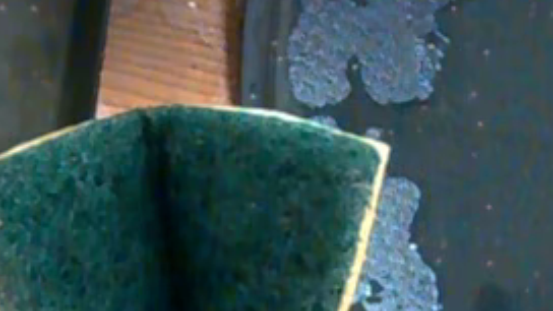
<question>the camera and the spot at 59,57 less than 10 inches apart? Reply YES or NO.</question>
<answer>YES.</answer>
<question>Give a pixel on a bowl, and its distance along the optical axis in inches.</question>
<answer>No bowl in this image.</answer>
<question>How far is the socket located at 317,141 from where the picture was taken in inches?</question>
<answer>No socket in view.</answer>
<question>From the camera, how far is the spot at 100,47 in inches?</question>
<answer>About 7.5 inches.</answer>
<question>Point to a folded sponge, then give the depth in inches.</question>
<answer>171,297, 2.9 inches</answer>
